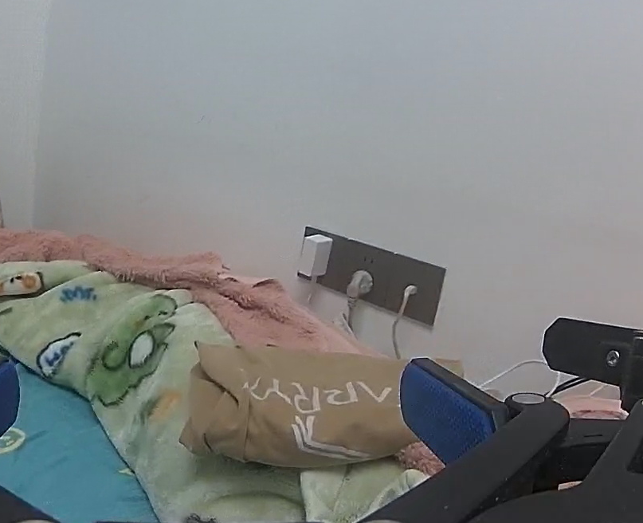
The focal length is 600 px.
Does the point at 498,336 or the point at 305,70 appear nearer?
the point at 498,336

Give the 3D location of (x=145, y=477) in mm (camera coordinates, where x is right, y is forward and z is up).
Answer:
(-194, 635, -253)

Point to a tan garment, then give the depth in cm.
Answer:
(298, 414), 54.1 cm

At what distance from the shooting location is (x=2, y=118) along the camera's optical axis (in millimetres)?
1421

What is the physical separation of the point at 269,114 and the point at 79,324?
1.599 ft

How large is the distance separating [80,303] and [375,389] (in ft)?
1.859

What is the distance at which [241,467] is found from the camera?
0.563 metres

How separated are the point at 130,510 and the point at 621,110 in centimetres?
77.6

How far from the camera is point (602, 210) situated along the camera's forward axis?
719 millimetres

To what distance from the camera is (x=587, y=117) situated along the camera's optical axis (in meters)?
0.717

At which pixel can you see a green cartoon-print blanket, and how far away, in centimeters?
(119, 335), 82.0 centimeters

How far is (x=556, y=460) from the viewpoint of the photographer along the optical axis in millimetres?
92

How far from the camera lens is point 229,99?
1077mm

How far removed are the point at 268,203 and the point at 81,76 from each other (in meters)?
0.686

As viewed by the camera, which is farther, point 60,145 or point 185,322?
point 60,145

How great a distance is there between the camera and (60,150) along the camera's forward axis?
1447 millimetres

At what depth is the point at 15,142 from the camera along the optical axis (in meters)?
1.472

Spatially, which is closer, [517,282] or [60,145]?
[517,282]

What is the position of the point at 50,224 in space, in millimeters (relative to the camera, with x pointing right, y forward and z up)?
(-736, 1505, 96)
